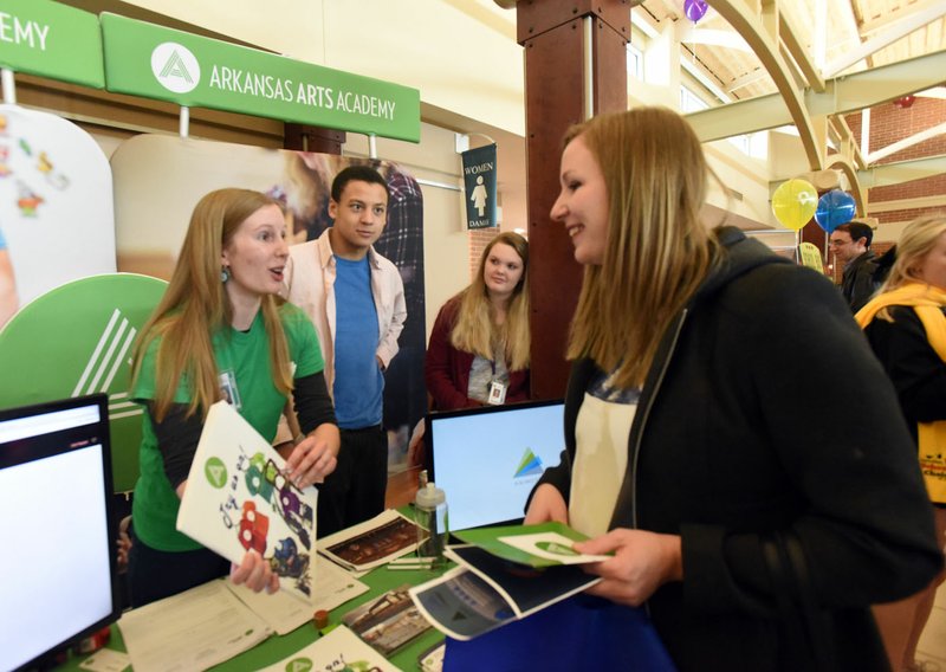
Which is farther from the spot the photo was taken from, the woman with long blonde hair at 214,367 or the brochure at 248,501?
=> The woman with long blonde hair
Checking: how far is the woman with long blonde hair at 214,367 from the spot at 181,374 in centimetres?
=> 6.0 cm
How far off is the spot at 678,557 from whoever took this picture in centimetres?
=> 69.3 cm
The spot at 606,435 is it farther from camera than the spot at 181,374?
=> No
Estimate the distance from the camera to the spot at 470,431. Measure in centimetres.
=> 122.3 cm
